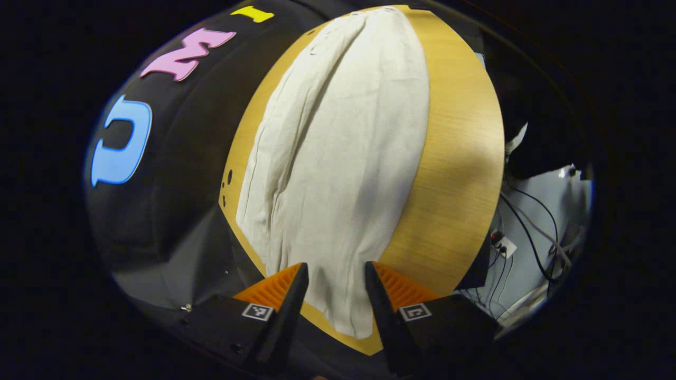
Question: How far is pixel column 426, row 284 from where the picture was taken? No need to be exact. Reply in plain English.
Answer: Around 104 millimeters.

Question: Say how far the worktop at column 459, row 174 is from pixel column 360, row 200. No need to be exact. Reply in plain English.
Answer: Just about 88 millimeters.

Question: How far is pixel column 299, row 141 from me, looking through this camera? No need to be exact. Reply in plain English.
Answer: It's roughly 228 millimeters from the lens.

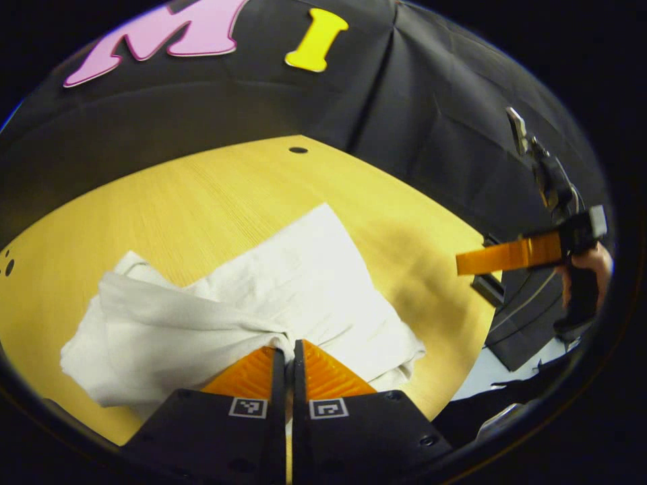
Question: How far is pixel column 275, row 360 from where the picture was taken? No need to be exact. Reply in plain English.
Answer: Around 106 millimeters.

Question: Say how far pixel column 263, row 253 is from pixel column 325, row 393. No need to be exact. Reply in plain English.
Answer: Just about 172 millimeters.

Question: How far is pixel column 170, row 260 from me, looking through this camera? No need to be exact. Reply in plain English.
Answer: It's roughly 186 millimeters from the lens.

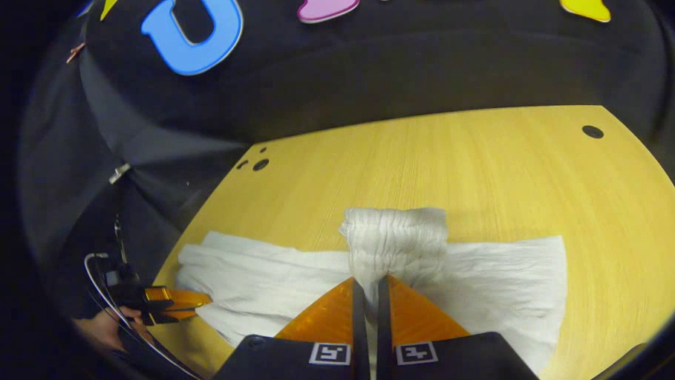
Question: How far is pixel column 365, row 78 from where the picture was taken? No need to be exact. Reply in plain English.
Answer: Around 498 millimeters.

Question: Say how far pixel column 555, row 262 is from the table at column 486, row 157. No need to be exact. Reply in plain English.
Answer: Just about 263 millimeters.

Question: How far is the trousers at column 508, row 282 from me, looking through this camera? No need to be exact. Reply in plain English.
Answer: It's roughly 197 millimeters from the lens.

